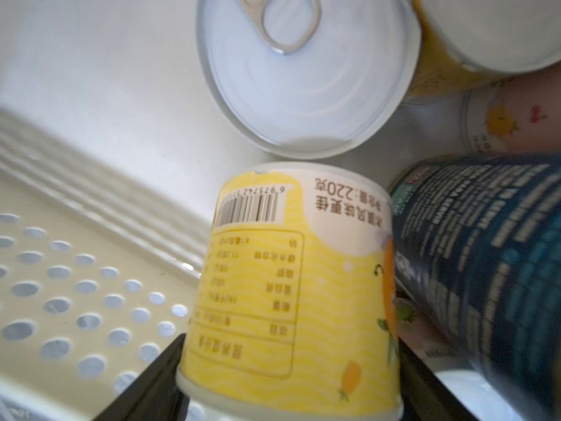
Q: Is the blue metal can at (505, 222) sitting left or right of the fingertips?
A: Right
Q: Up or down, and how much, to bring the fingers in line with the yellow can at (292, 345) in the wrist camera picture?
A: Up 3.2 cm
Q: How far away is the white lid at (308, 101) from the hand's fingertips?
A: Roughly 9.0 cm
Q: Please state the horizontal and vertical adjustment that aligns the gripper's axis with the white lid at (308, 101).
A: Right 0.9 cm / up 8.3 cm
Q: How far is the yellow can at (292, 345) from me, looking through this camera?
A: Roughly 6.1 cm
